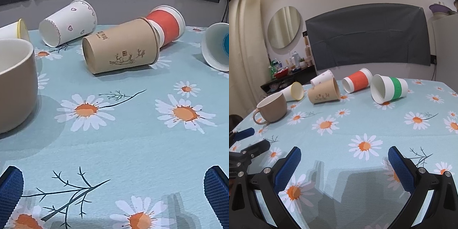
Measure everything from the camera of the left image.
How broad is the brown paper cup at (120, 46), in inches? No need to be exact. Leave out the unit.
2

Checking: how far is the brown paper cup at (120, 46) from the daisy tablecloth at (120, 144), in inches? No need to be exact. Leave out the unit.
5

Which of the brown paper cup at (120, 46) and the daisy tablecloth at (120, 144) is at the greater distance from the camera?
brown paper cup

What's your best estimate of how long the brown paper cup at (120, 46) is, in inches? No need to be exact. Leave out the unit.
4

